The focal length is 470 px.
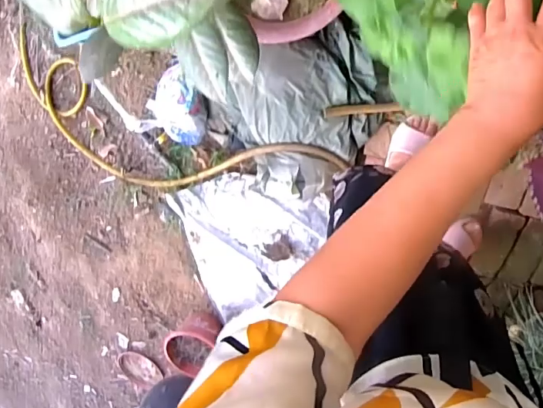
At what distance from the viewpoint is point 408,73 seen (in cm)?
48.8

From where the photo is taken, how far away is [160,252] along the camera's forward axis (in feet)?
5.13

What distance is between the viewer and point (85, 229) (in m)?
1.61

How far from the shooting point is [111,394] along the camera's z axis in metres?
1.96

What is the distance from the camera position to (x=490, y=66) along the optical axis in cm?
32.9

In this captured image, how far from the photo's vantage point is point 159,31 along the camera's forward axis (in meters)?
0.23

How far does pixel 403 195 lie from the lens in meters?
0.35

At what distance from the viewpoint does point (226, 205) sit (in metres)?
1.42

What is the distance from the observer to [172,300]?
1648 mm
